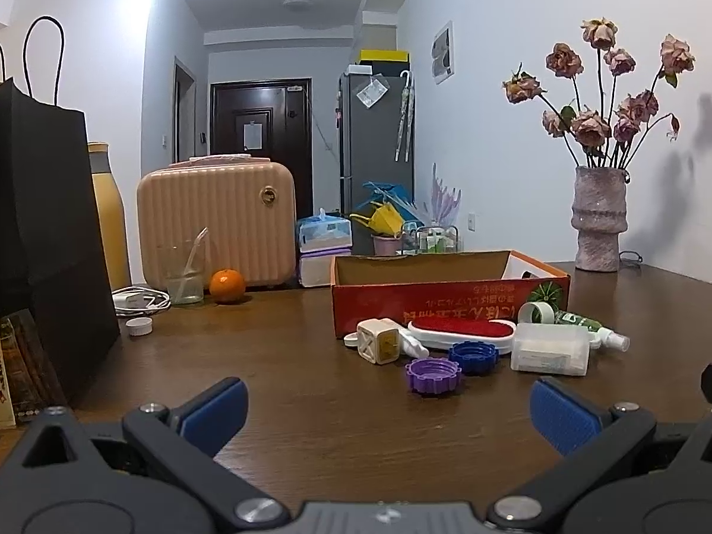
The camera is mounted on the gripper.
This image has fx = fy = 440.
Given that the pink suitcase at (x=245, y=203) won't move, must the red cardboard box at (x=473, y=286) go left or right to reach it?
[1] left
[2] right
[1] left
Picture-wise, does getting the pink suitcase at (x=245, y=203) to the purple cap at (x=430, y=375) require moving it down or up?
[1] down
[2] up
[1] down
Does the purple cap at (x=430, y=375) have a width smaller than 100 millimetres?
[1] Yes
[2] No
[1] Yes
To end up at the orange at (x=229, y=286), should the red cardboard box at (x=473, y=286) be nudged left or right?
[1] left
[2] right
[1] left
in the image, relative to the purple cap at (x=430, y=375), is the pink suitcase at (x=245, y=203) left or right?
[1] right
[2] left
[2] left
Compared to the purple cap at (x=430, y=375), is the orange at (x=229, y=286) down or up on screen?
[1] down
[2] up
[2] up
